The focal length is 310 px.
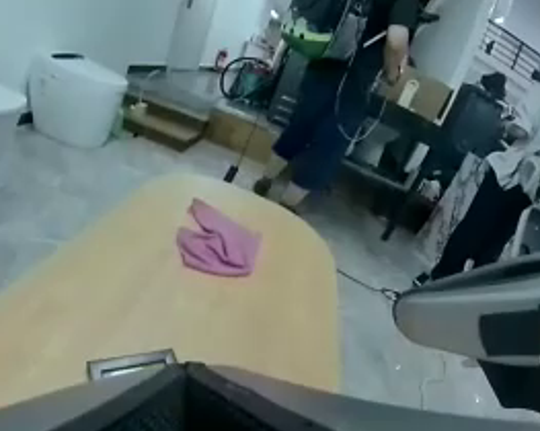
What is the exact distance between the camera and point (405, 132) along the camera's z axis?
1881mm

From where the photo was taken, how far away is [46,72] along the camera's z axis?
1326 millimetres

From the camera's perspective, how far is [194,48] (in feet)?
11.699

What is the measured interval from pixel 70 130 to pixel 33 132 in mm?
292

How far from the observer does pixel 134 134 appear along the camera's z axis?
2.029 m

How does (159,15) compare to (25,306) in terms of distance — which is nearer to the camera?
(25,306)

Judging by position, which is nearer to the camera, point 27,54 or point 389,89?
point 27,54

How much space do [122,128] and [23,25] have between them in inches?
37.96

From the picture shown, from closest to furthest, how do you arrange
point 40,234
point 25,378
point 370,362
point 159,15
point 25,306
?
point 25,378, point 25,306, point 40,234, point 370,362, point 159,15

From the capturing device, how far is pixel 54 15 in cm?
134.4

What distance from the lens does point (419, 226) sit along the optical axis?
2.587m

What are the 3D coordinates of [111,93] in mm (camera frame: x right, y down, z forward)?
(-848, -699, 1501)

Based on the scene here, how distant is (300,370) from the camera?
1.434ft

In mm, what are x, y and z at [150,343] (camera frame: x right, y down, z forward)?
(-145, 167, 359)

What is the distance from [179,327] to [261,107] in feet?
9.143

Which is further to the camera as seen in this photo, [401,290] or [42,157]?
[401,290]

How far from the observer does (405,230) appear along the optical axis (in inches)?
100.31

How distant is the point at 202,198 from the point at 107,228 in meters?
0.274

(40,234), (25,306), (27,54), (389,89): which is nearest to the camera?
(25,306)

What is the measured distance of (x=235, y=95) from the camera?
117.41 inches

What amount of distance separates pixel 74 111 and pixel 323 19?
4.415ft

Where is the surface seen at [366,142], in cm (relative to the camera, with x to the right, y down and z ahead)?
(79.1, -58.0, 254.9)

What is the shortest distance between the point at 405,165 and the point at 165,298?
2.557 meters
